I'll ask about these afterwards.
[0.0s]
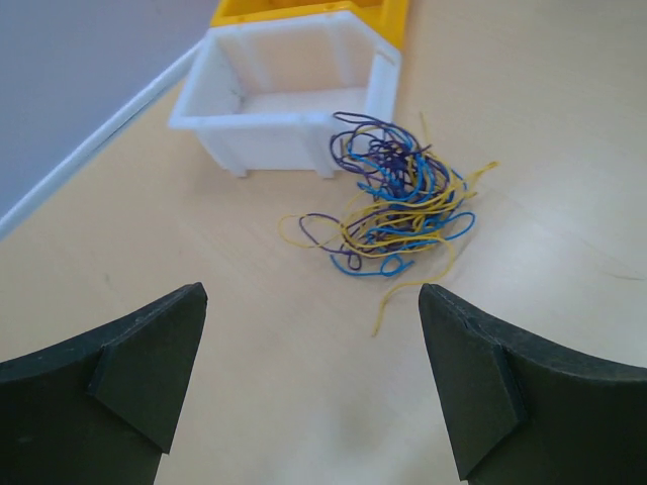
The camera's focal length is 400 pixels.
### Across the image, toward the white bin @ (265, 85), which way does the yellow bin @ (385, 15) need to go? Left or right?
Left

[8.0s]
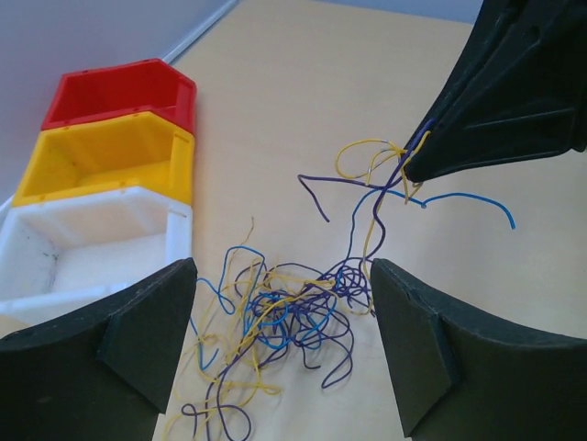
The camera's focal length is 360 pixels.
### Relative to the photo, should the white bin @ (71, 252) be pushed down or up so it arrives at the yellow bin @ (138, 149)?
Up

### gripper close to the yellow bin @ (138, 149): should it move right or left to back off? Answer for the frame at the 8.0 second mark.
Right

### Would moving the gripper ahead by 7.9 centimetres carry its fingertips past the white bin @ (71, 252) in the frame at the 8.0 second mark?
No

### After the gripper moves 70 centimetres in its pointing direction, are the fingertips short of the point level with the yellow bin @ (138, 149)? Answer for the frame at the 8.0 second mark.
No

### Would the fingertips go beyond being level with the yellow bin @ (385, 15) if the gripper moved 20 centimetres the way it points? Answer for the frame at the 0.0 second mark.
No

